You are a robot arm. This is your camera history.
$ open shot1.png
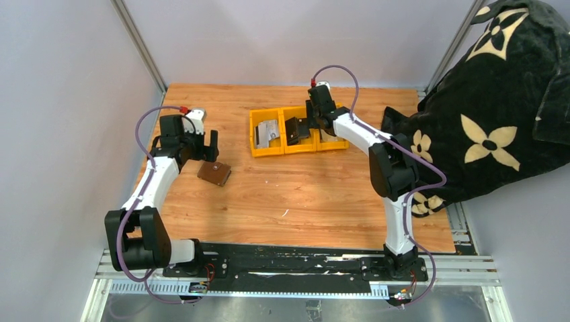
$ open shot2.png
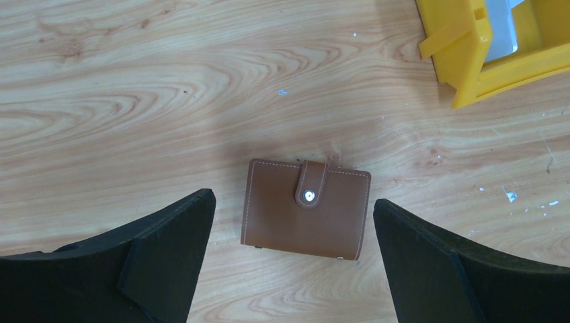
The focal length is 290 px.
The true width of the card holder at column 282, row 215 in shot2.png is 10.3 centimetres.
